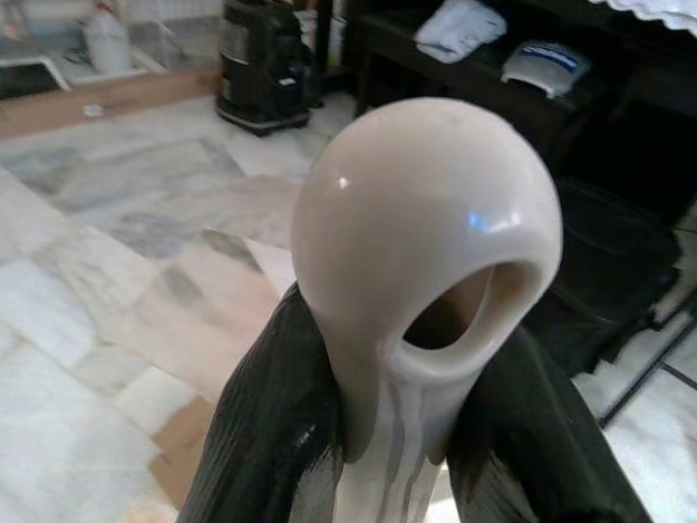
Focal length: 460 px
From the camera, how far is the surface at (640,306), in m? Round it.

about 0.92 meters

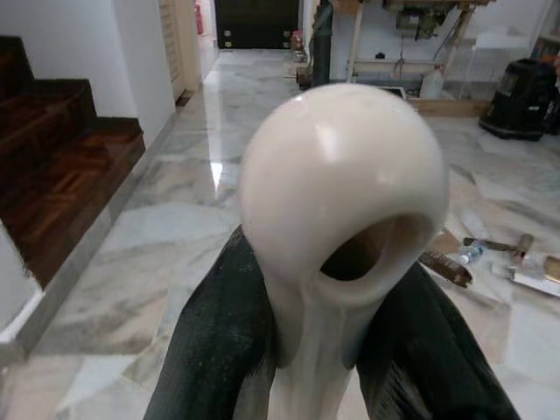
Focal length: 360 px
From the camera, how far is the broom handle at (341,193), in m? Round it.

about 0.07 meters

